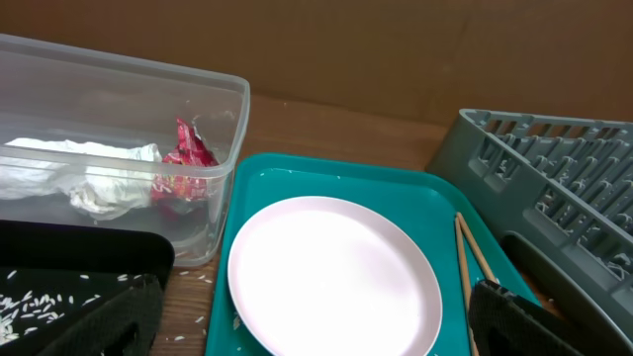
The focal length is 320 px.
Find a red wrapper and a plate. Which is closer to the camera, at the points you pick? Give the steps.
Red wrapper: pixel (174, 188), depth ≈ 22.5 cm
Plate: pixel (334, 287), depth ≈ 28.3 cm
Compare the depths: 22.5 < 28.3
Closer to the camera: red wrapper
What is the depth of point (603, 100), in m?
0.661
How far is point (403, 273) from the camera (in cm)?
30.8
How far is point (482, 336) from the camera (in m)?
0.089
